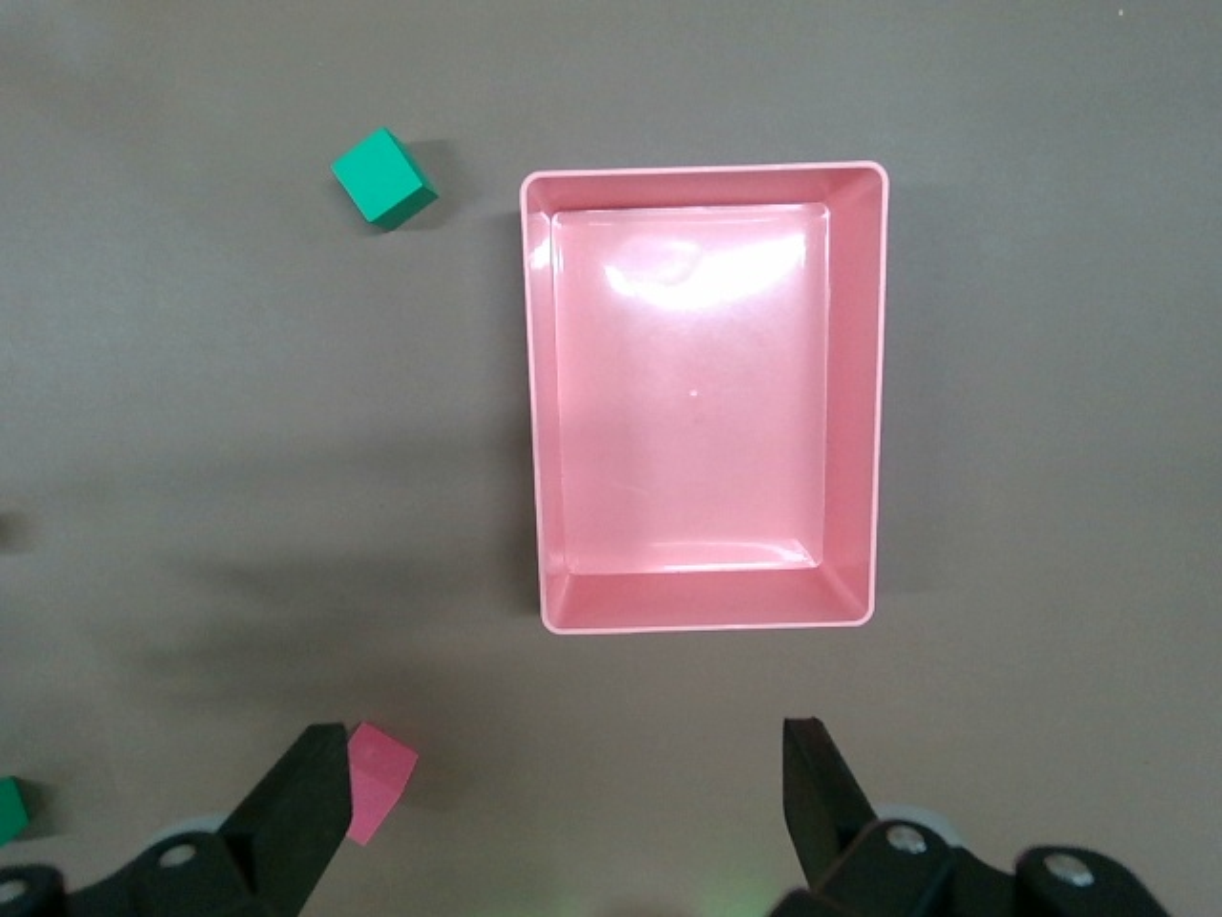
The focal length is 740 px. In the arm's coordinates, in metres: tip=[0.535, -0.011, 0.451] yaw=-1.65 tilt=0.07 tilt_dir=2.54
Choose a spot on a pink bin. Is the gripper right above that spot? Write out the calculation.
Pink bin: at (707, 172)
Going straight down, the gripper lands at: (615, 437)
Gap right in the picture ≈ 0.066 m
Gap up in the picture ≈ 0.190 m
Picture right, in the arm's axes = (cos(yaw), sin(yaw)) = (cos(-1.65), sin(-1.65)) = (-0.079, -0.997)
Picture up, in the arm's axes = (-sin(yaw), cos(yaw)) = (0.997, -0.079)
Move = gap right · picture right + gap up · picture up = 0.066 · (-0.079, -0.997) + 0.190 · (0.997, -0.079) = (0.184, -0.081) m
Target = tip + move = (0.535, -0.011) + (0.184, -0.081) = (0.719, -0.092) m
Distance to move = √(0.184² + (-0.081)²) = 0.201 m
Lined up (within 0.02 m)? 0.201 ≥ 0.02, so no
